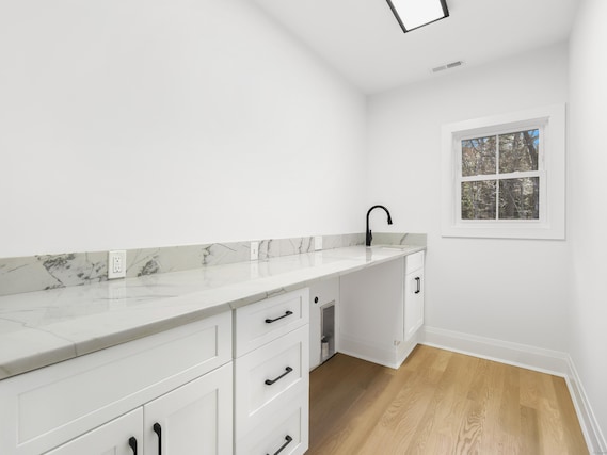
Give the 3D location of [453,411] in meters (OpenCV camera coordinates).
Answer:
(0.87, 1.08, 1.82)

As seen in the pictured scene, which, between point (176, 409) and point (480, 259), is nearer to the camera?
point (176, 409)

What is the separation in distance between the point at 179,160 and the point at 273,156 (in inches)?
28.3

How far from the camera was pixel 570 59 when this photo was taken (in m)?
2.26

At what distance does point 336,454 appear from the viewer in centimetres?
146

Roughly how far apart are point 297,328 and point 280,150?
125cm

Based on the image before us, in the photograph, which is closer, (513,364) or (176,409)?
(176,409)

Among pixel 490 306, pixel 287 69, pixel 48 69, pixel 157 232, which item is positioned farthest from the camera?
pixel 490 306

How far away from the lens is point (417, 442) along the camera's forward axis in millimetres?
1562

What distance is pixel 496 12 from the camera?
201cm

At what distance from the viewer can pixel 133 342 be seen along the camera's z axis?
26.8 inches

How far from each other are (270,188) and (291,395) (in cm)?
122

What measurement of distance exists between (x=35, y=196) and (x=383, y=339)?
2312mm

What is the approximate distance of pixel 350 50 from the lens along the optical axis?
7.94 ft

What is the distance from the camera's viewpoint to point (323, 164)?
255 centimetres

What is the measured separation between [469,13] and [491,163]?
1.23 m

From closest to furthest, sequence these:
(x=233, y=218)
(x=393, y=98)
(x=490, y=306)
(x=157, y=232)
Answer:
(x=157, y=232), (x=233, y=218), (x=490, y=306), (x=393, y=98)

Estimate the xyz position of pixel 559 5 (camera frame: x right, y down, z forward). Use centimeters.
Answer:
(158, -137, 196)

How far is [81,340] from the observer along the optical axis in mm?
575

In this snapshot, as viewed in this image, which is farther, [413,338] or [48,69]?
[413,338]

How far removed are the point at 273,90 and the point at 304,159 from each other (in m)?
0.54

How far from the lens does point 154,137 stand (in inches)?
52.7

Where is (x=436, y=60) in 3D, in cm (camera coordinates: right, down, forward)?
(108, -137, 255)
